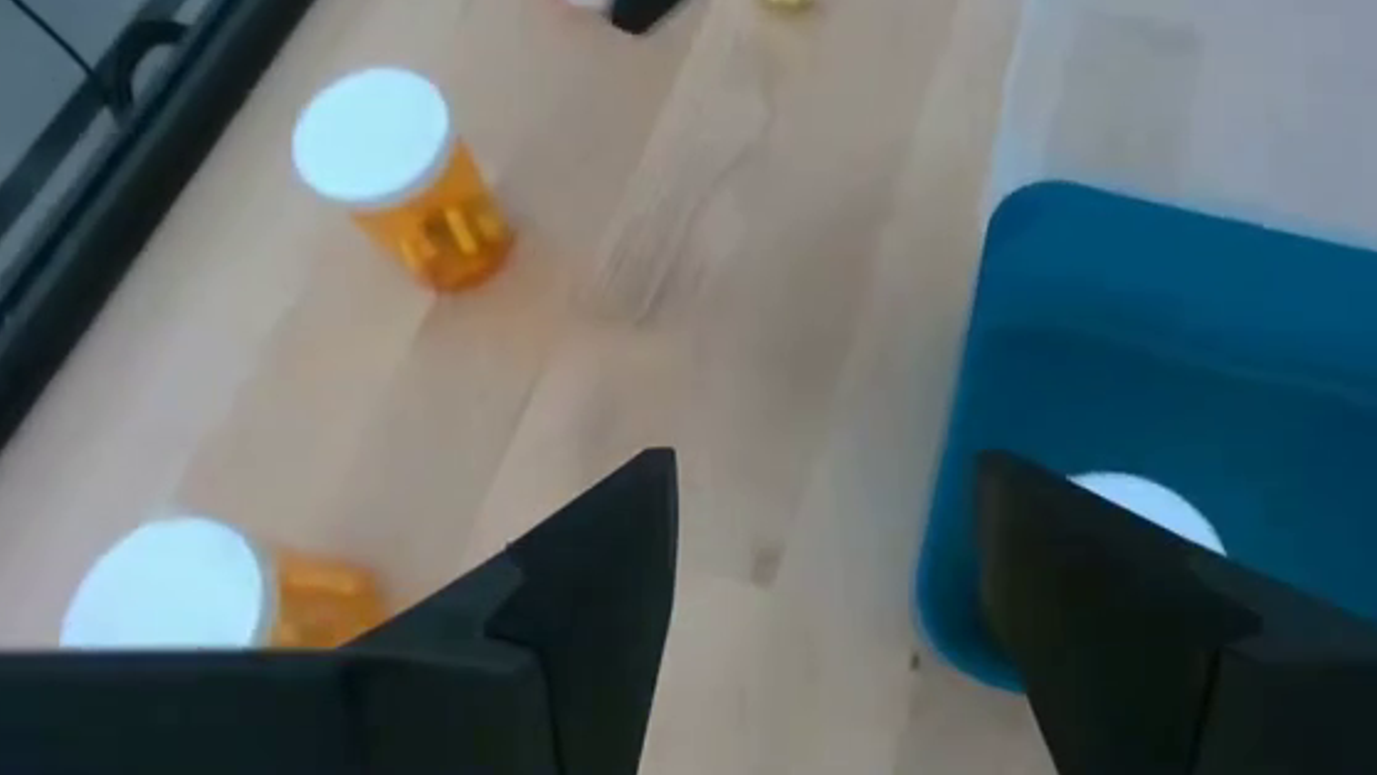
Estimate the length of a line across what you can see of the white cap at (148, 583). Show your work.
True span ≈ 4.2 cm
Endpoints: (82, 583), (270, 583)
Apparent span = 270 − 82 = 188 px
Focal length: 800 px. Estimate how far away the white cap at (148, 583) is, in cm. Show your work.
Distance = focal length × true span / apparent span = 800 × 4.2 / 188 = 17.9 cm
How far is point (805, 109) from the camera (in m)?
0.300
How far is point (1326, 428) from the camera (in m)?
0.248
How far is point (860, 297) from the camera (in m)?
0.271
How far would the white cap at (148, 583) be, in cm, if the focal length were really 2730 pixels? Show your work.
Distance = focal length × true span / apparent span = 2730 × 4.2 / 188 = 61.0 cm
